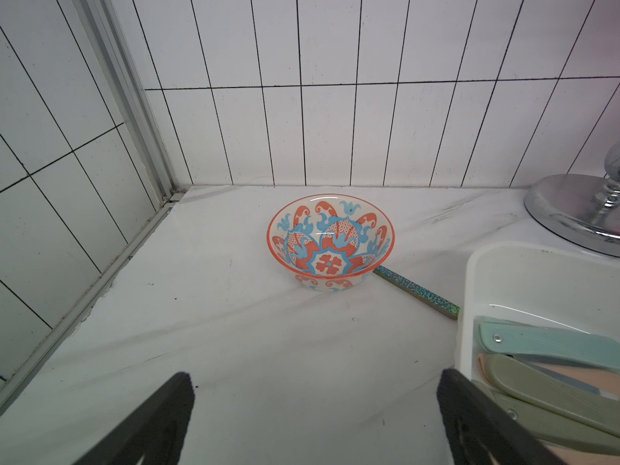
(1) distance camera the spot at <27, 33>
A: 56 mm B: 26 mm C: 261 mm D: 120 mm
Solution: C
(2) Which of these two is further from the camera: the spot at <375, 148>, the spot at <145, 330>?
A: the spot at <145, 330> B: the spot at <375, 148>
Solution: B
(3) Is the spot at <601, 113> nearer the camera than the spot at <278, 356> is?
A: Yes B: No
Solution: B
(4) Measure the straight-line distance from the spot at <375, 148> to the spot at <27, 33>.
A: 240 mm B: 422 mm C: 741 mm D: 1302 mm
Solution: B
